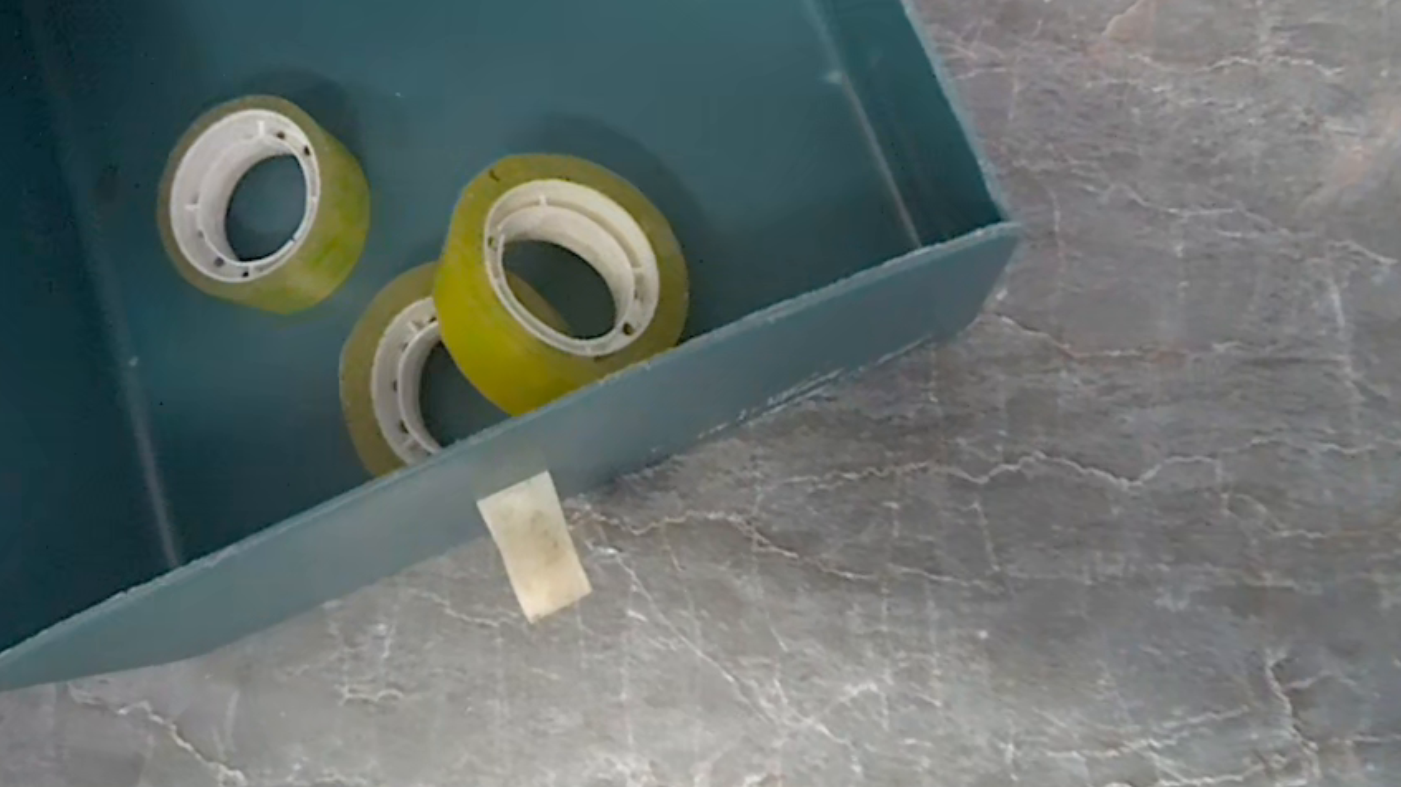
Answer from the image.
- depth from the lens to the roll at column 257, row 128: 25 cm
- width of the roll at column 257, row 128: 5 cm
